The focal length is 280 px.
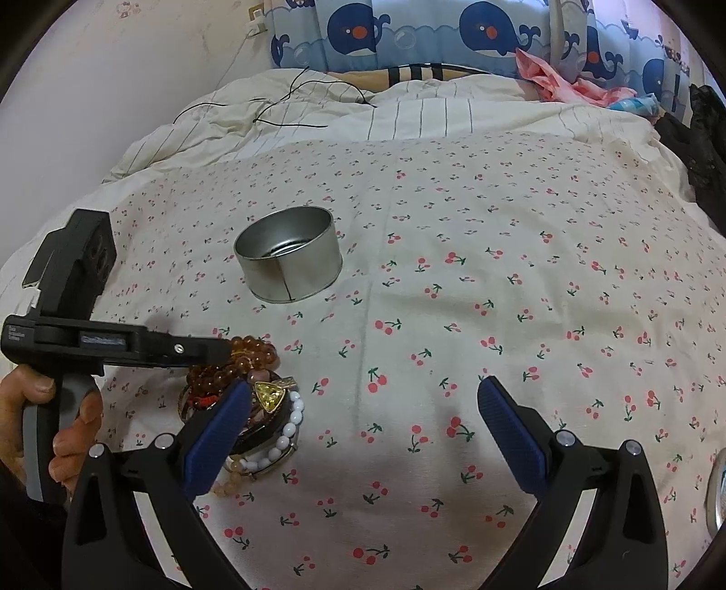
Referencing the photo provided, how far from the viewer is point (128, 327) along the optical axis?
108 millimetres

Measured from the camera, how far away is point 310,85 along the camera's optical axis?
0.718 m

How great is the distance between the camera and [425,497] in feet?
0.400

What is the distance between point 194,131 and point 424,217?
757 millimetres

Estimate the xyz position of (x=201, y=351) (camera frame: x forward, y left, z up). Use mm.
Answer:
(154, 104, -30)

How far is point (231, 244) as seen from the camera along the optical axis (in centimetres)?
32.4

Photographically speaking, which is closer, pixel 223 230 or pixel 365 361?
pixel 365 361

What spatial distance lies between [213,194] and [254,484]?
49.6 centimetres

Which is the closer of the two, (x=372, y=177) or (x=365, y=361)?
(x=365, y=361)

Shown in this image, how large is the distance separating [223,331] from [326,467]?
0.151 meters

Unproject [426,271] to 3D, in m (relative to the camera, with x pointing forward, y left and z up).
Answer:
(0.231, -0.052, 0.028)

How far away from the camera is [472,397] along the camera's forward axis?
0.502 ft

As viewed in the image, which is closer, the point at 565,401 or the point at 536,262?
the point at 565,401

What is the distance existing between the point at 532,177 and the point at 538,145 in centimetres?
13.4

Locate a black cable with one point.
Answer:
[291,125]

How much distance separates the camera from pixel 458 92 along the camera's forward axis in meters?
0.593

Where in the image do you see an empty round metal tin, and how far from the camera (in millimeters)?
[291, 263], 221 millimeters

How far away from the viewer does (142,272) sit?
0.326 meters

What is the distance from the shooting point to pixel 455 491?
11.7 centimetres
